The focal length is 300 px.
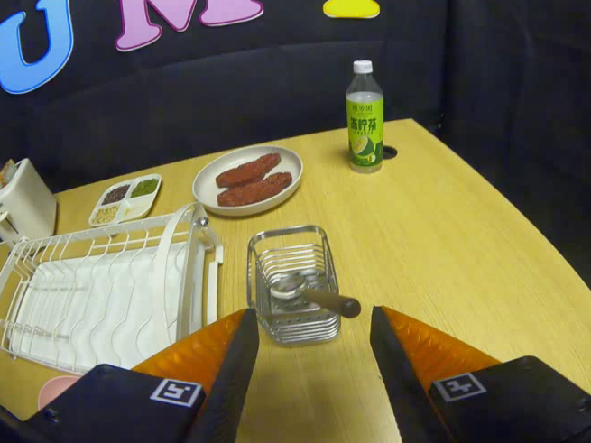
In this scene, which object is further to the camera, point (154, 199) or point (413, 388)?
point (154, 199)

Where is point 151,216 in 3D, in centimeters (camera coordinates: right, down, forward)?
(-26.6, -0.6, 50.1)

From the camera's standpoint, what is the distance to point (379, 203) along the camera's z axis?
1.393ft

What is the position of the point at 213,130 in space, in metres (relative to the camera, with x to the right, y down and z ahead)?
(-0.209, -0.257, 0.689)

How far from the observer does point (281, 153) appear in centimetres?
56.9

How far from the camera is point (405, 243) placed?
35.4cm

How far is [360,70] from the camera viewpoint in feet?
1.254

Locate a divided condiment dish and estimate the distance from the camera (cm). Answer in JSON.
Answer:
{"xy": [126, 198], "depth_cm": 55.2}

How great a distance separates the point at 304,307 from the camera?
0.285m

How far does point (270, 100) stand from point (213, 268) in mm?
506

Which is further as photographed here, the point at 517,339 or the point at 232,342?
the point at 517,339

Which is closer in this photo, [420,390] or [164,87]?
[420,390]

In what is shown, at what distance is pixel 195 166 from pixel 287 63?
351 mm

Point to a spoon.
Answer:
(321, 297)

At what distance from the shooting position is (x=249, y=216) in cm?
45.4

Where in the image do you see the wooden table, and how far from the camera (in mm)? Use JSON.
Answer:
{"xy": [451, 256], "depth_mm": 321}

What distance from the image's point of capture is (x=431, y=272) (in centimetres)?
31.0

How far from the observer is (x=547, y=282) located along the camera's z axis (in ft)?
0.820

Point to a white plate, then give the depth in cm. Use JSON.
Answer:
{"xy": [247, 179], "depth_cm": 52.3}

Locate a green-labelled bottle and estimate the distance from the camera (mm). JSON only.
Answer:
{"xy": [364, 117], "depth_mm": 422}

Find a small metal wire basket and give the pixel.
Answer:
(287,251)

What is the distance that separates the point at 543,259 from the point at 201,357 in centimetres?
39.0

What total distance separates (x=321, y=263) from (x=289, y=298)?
2.05 inches
